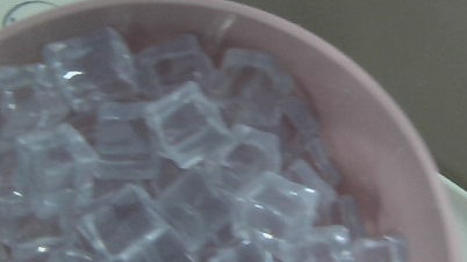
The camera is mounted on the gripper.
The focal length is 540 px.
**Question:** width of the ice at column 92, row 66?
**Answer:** It's about 2.8 centimeters across.

